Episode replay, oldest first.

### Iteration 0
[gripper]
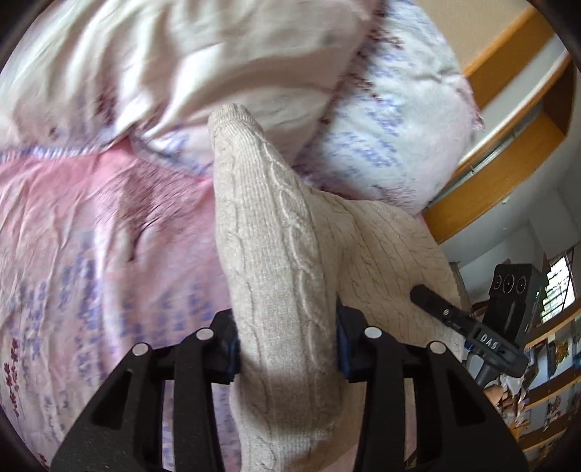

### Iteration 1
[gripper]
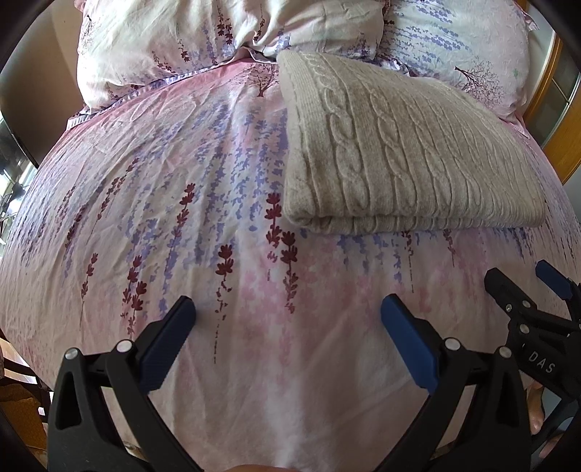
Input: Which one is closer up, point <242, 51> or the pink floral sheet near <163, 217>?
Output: The pink floral sheet near <163, 217>
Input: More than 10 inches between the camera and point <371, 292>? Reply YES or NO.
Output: NO
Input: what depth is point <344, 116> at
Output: Approximately 4.2 inches
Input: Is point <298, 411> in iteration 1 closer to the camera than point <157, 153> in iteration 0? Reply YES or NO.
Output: YES
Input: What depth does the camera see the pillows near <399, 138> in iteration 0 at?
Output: Approximately 11.0 inches
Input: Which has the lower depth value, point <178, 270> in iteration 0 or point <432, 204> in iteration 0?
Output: Point <178, 270> in iteration 0
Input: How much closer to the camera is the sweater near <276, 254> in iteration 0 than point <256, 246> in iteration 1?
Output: 1.5 inches
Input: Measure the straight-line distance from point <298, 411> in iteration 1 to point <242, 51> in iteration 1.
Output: Approximately 15.1 inches
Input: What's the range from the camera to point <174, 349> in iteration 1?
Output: Approximately 3.1 inches
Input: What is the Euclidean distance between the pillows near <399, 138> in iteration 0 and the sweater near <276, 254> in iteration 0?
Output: Approximately 11.9 inches
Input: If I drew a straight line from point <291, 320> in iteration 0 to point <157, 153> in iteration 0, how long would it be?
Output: Approximately 8.1 inches
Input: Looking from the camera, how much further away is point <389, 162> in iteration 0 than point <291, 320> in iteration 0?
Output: Approximately 9.0 inches
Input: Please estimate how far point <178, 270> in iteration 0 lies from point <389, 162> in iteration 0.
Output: Approximately 12.4 inches
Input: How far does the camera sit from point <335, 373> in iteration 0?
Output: Approximately 3.0 inches
